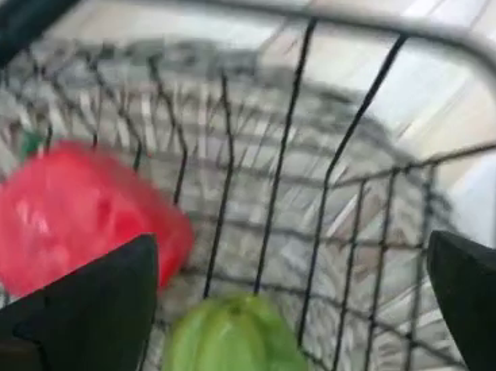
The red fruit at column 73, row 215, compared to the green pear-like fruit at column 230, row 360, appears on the left side in the image.
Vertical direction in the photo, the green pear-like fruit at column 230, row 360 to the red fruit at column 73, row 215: up.
